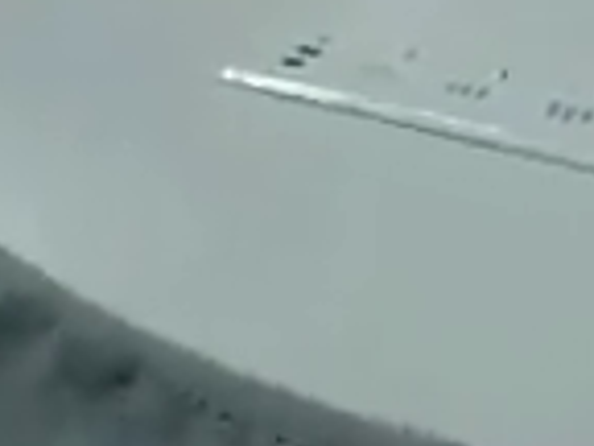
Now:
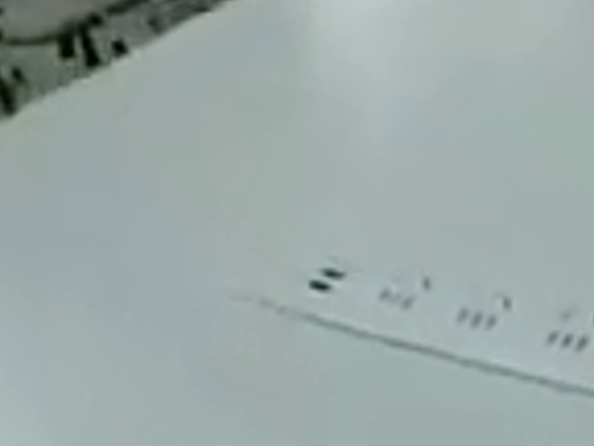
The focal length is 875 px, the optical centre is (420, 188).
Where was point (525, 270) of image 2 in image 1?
[532, 50]
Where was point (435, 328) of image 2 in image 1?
[418, 99]
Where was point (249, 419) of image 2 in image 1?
[207, 196]
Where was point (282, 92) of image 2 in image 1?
out of view
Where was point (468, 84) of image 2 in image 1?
out of view
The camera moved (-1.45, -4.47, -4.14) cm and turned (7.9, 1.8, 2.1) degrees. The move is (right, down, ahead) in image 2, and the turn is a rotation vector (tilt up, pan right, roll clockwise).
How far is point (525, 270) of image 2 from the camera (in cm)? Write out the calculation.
Match in image 1: (532, 50)
Lens distortion: small
Without the rotation = (532, 50) rotated by (-7.9, -1.8, -2.1) degrees = (500, 169)
Shift in y = 169 - 270 = -101 px
Pixels from centre = 169 - 188 = -19 px
Depth = (focal length × move down - pixels from centre × move ahead) / shift = (875 × (-4.47) - (-19) × (-4.14)) / (-101) = (-3911.25 - 78.66) / (-101) = -3989.91 / (-101) = 39.5 cm
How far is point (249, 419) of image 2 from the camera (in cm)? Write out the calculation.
Match in image 1: (207, 196)
Lens distortion: too large to triangulate
Depth ≈ 33.2 cm
